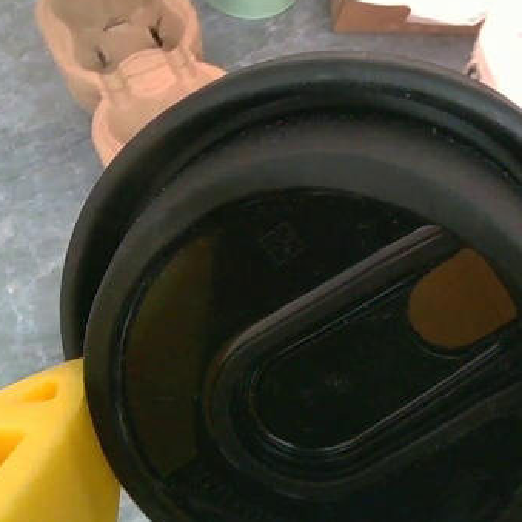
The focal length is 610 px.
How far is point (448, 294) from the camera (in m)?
0.08
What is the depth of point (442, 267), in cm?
7.8
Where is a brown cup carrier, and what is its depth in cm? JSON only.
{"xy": [116, 19], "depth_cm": 48.2}
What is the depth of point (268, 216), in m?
0.08
